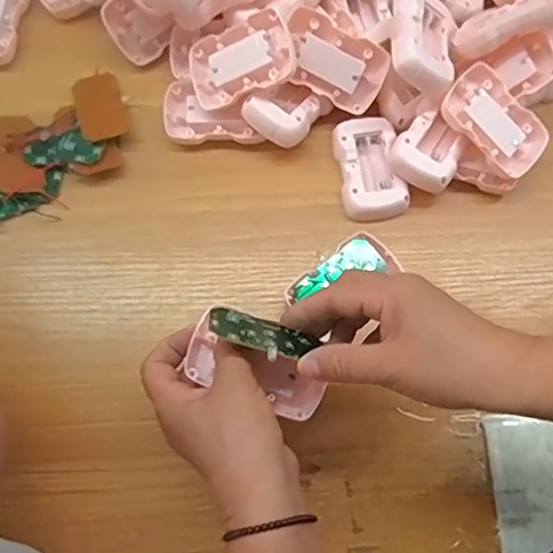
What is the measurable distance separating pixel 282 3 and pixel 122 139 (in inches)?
7.04

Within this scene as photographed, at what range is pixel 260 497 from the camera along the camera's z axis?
0.295 metres

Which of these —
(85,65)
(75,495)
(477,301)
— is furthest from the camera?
(85,65)

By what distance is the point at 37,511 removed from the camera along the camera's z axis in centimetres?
42.5

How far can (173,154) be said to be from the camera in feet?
1.674

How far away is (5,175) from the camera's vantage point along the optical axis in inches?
19.29

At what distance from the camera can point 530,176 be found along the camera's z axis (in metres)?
0.505

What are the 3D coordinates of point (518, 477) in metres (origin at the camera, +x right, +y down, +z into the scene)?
(0.184, 0.152, 0.418)

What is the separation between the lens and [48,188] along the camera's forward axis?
1.633 feet

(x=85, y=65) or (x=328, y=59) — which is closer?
(x=328, y=59)

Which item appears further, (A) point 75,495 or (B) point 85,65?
(B) point 85,65

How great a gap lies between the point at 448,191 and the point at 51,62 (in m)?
0.378

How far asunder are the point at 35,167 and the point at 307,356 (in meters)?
0.310

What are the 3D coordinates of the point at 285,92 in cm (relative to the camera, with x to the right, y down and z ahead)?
(0.9, -15.6, 50.2)

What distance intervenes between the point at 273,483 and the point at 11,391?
10.15 inches

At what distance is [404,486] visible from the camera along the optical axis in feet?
1.388

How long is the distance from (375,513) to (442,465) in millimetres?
63

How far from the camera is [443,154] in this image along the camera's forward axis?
47.9cm

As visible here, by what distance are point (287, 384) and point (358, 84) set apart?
0.273 m

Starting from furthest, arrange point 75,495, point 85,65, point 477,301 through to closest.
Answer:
point 85,65
point 477,301
point 75,495

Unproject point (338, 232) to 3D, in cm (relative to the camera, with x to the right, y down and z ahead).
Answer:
(5.3, -3.7, 48.9)

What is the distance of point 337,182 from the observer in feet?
1.656

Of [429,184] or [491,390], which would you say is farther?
[429,184]
